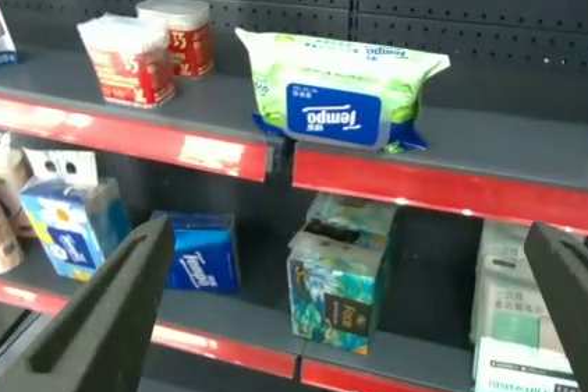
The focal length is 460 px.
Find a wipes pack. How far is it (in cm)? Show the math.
Pixel: (336, 87)
Edges: (329, 142), (342, 41)
Span in pixels = √((342 − 329)² + (142 − 41)²) = 102 px
Real span ≈ 9.6 cm
Distance = focal length × real span / span in pixels = 460 × 9.6 / 102 = 43.3 cm
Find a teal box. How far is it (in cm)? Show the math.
Pixel: (78, 218)
Edges: (39, 238), (120, 201)
Span in pixels = √((120 − 39)² + (238 − 201)²) = 89 px
Real span ≈ 15.8 cm
Distance = focal length × real span / span in pixels = 460 × 15.8 / 89 = 81.7 cm
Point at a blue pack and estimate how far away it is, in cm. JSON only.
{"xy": [205, 254], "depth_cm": 79.7}
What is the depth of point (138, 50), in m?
0.498
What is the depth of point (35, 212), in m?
0.786
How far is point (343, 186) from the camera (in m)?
0.491
